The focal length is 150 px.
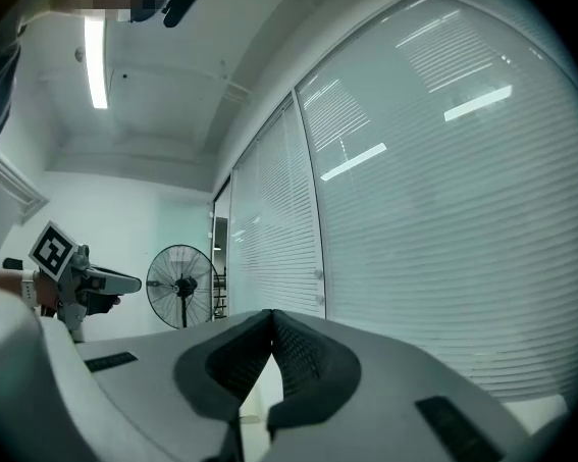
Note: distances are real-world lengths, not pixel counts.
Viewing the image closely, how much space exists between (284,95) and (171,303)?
6.402 feet

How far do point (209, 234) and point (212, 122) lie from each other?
1.73 m

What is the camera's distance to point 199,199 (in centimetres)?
210.6

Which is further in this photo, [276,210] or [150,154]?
[150,154]

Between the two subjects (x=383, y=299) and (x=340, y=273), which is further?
(x=340, y=273)

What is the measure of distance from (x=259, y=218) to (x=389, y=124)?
0.89m

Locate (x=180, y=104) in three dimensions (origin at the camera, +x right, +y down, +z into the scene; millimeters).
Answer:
(-1494, -1806, 1505)

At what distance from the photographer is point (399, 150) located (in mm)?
410

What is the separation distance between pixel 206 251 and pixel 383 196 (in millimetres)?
2195

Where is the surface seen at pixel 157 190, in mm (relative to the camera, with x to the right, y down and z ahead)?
(-1897, -600, 1754)

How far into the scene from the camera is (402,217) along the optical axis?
15.77 inches

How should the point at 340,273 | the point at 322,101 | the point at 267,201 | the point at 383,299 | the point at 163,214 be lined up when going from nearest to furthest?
the point at 383,299 < the point at 340,273 < the point at 322,101 < the point at 267,201 < the point at 163,214

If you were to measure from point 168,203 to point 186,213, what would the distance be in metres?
0.30

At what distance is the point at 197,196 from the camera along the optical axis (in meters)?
2.09

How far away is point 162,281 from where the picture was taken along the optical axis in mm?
1099

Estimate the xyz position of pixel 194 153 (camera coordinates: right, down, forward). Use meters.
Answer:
(-1.617, -1.349, 2.212)

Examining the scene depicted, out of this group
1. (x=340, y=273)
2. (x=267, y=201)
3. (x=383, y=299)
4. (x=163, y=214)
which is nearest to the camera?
(x=383, y=299)

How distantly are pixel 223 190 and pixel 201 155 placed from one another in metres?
1.02

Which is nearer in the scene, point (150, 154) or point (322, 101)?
point (322, 101)

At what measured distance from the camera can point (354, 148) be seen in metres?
0.54

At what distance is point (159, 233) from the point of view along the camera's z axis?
168.1 centimetres

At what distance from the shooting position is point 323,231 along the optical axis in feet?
2.03

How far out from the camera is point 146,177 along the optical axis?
167.4 cm
